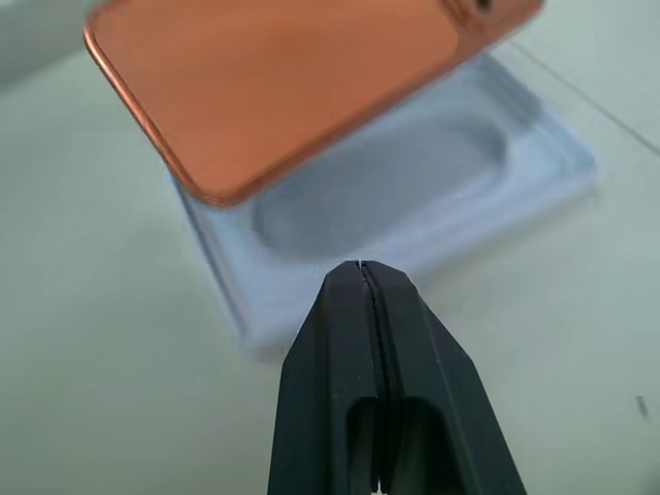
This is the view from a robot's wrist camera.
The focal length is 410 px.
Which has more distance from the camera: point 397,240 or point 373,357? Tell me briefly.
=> Comparing point 373,357 with point 397,240, the object at greater depth is point 397,240.
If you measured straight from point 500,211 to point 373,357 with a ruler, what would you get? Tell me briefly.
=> The segment joining point 500,211 and point 373,357 has a length of 15.4 cm.
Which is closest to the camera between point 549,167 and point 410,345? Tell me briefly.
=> The nearer to the camera, of point 549,167 and point 410,345, is point 410,345.
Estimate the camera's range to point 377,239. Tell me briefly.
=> From where the picture was taken, point 377,239 is about 19.7 cm away.
